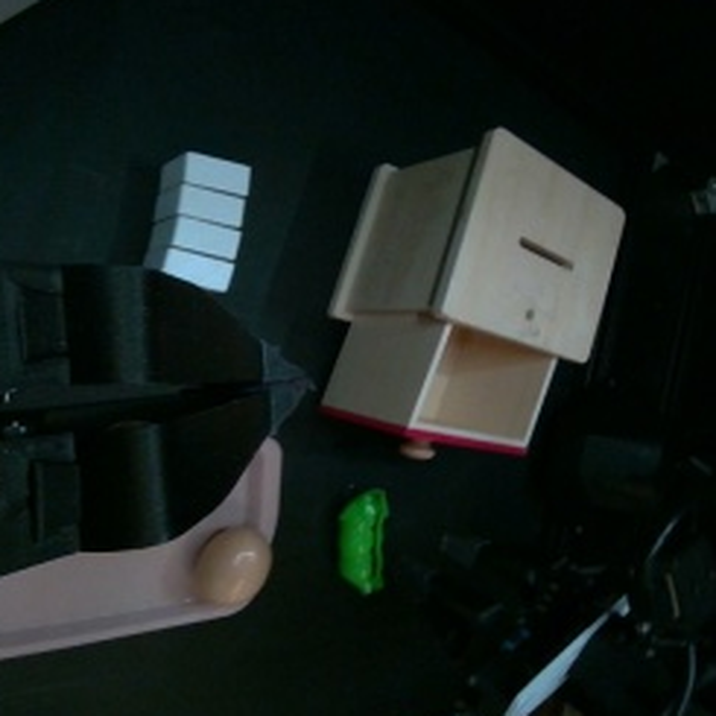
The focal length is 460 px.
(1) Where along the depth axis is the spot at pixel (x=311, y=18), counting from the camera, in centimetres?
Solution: 36.8
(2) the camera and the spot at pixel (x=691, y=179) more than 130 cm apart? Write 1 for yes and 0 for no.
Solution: 0
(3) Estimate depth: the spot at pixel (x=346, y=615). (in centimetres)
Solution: 42.7
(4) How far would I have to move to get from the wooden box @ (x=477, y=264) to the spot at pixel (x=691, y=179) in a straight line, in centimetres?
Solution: 49.6
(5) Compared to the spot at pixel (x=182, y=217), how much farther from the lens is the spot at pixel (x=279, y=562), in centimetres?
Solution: 9.5
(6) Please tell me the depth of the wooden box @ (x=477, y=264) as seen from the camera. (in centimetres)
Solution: 33.0
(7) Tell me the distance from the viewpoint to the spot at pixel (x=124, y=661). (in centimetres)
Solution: 32.8
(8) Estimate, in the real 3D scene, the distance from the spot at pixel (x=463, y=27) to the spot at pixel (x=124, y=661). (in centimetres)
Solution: 59.5
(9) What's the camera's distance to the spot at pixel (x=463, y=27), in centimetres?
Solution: 44.8
